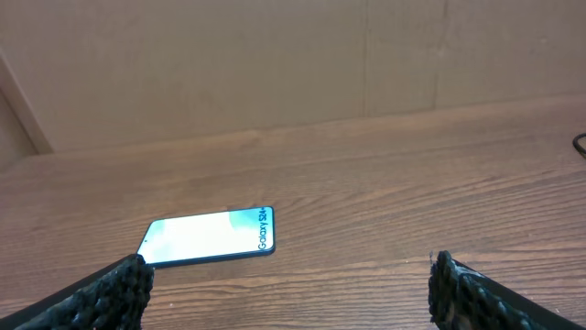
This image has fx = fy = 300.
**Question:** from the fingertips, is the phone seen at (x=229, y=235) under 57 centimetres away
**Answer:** yes

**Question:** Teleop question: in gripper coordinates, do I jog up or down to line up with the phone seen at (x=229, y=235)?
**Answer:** down

